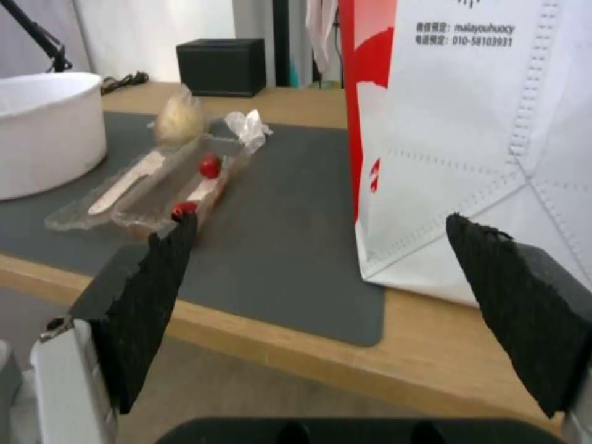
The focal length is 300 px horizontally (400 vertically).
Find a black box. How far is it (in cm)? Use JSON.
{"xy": [219, 66], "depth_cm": 76.3}
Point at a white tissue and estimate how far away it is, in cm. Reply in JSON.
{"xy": [247, 127], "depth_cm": 51.8}
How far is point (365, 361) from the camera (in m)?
0.236
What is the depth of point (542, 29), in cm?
17.4
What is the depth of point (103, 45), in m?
0.992
